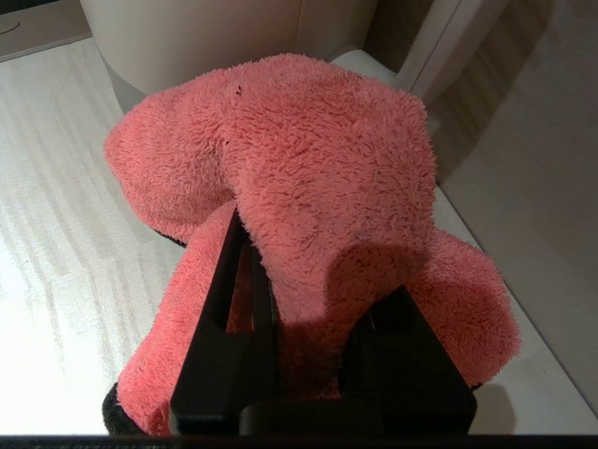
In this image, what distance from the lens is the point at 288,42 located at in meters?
0.165

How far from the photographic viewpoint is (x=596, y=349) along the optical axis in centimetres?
18.7

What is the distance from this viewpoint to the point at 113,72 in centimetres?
19.5

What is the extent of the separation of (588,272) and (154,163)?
0.589ft

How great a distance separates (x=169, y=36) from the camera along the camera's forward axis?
0.155 m

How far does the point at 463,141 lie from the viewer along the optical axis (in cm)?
20.5

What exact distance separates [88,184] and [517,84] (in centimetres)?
22.0

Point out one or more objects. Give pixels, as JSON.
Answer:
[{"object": "pink cloth", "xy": [303, 168]}]

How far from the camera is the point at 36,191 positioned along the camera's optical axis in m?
0.218

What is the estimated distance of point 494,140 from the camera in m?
0.188

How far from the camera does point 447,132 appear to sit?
0.213m

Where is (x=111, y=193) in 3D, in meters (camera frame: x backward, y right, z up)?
(-0.224, -0.109, 0.018)

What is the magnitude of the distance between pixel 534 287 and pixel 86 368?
222 millimetres

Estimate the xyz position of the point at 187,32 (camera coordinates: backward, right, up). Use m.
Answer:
(-0.152, -0.043, 0.075)

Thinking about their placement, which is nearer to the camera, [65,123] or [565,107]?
[565,107]

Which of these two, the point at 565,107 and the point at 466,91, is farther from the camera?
the point at 466,91

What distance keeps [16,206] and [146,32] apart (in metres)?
0.132

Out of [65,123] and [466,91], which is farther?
[65,123]
